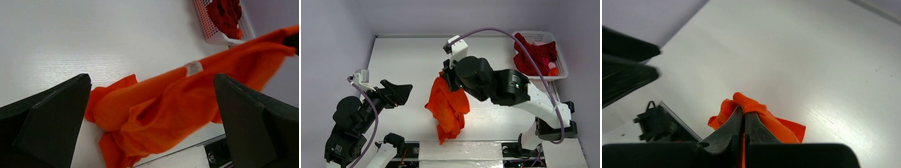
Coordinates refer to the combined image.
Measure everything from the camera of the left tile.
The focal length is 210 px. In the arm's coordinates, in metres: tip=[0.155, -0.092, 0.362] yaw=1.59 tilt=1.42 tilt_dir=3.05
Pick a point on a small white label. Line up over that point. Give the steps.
Small white label: pixel (193, 67)
Where the gripper would land: (50, 134)
Gap right in the image ≈ 0.086 m
Gap up in the image ≈ 0.046 m
Image right, in the arm's axes = (cos(yaw), sin(yaw)) = (cos(1.59), sin(1.59)) = (-0.019, 1.000)
Image up, in the arm's axes = (-sin(yaw), cos(yaw)) = (-1.000, -0.019)
Move = gap right × image right + gap up × image up = 0.086 × (-0.019, 1.000) + 0.046 × (-1.000, -0.019) = (-0.048, 0.085) m
New position = tip + move = (0.155, -0.092) + (-0.048, 0.085) = (0.107, -0.007) m
Length of the move = √((-0.048)² + 0.085²) = 0.098 m
Lined up to begin with (within 0.02 m)? 0.098 ≥ 0.02, so no
